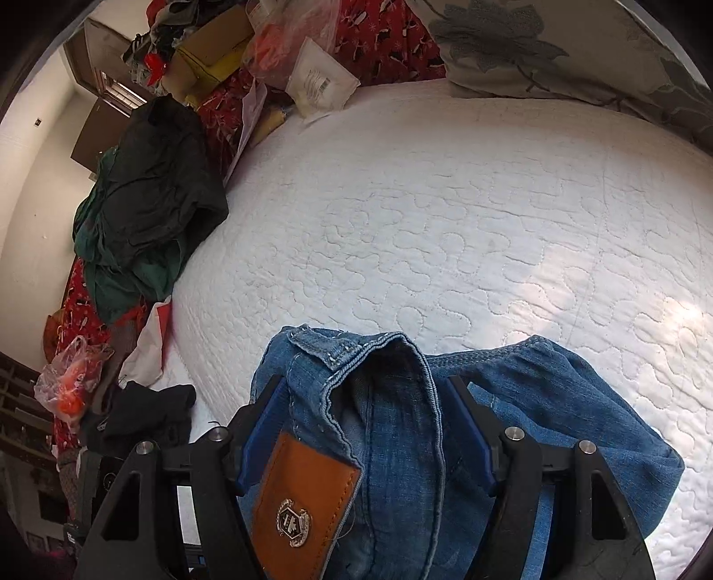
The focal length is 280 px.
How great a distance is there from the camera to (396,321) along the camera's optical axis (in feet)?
0.626

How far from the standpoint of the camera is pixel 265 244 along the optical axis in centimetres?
31.8

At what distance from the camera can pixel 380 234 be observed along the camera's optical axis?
22.7cm

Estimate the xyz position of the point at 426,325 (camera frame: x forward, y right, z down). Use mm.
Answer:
(178, 40, 12)

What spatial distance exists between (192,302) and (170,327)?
0.172 metres

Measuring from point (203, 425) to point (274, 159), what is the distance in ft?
1.564

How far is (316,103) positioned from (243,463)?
0.549m

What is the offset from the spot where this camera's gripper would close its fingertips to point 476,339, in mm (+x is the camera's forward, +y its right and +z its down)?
(27, 66, -16)

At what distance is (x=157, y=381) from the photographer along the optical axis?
1.525 ft

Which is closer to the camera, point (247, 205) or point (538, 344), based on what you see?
point (538, 344)

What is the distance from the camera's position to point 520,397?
11.9 centimetres

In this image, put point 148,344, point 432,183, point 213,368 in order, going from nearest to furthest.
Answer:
point 432,183 → point 213,368 → point 148,344

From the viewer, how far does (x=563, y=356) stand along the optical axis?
0.366ft

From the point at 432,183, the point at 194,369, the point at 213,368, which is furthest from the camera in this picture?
the point at 194,369

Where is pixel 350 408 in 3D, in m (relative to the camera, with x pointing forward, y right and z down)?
(0.120, -0.007, 0.047)

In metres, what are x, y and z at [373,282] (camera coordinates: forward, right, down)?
(0.213, 0.006, -0.018)

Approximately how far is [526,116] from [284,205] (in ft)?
1.011

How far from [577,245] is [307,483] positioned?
19.9 cm

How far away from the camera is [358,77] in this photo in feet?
1.282

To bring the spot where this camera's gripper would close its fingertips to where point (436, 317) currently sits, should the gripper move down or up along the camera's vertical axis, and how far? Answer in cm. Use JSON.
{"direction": "up", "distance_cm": 2.9}

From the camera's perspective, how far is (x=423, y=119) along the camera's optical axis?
263 millimetres

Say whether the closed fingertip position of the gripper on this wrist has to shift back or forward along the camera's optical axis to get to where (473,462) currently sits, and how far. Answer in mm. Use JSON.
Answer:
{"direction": "back", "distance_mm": 58}

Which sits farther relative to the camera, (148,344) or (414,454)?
(148,344)

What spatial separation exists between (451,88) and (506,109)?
101mm

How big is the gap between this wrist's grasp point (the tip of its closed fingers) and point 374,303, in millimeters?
86

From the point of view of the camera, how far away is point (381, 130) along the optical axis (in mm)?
294

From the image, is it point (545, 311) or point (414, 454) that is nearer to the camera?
point (414, 454)
